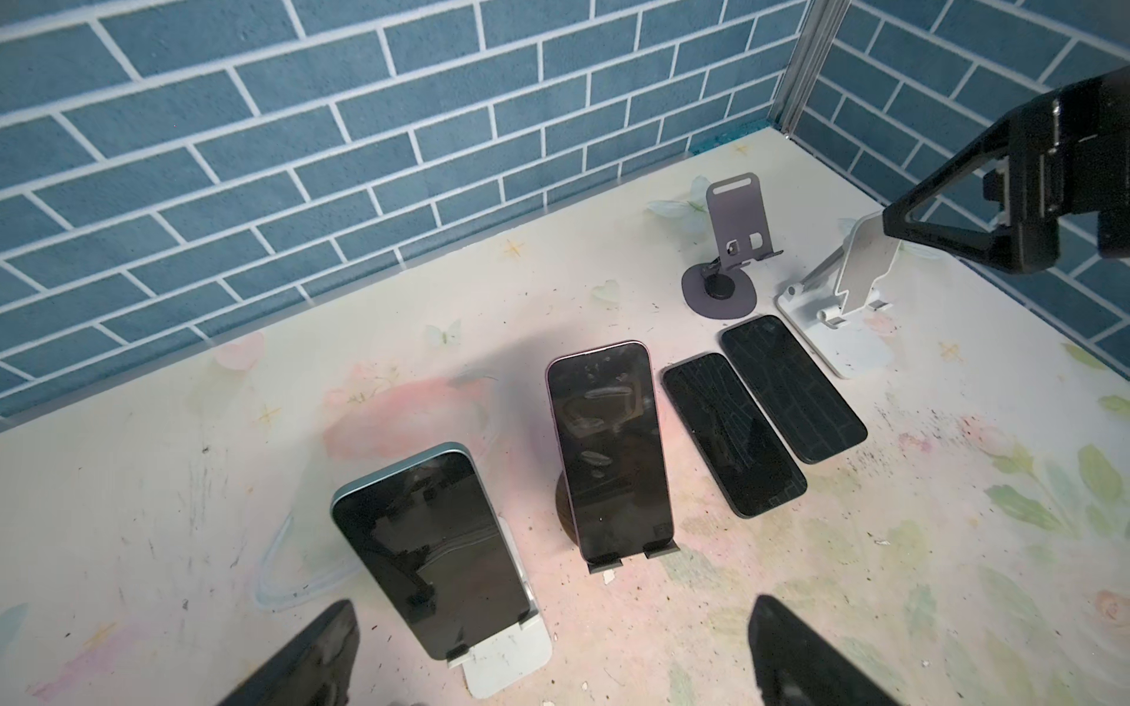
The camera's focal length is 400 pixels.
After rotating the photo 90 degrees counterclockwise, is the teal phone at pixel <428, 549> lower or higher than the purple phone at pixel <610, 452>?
Lower.
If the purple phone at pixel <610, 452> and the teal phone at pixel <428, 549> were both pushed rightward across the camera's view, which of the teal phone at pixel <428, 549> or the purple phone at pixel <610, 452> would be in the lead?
The purple phone.
